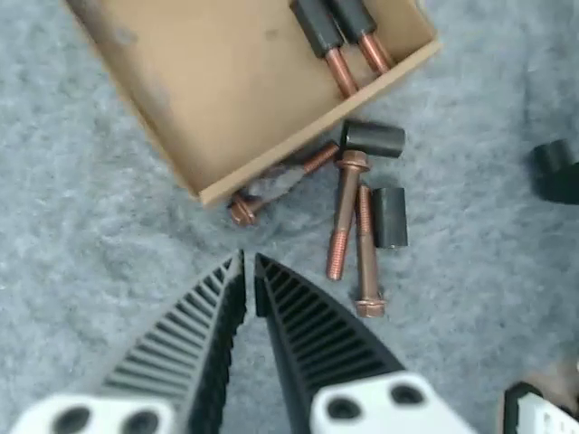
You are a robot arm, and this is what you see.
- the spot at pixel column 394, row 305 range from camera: 23 cm
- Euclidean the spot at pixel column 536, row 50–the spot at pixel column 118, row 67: 26 cm
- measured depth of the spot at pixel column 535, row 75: 26 cm
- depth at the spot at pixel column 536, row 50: 26 cm
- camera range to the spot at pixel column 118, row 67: 24 cm
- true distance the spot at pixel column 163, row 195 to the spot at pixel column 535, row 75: 24 cm
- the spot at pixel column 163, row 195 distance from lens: 23 cm
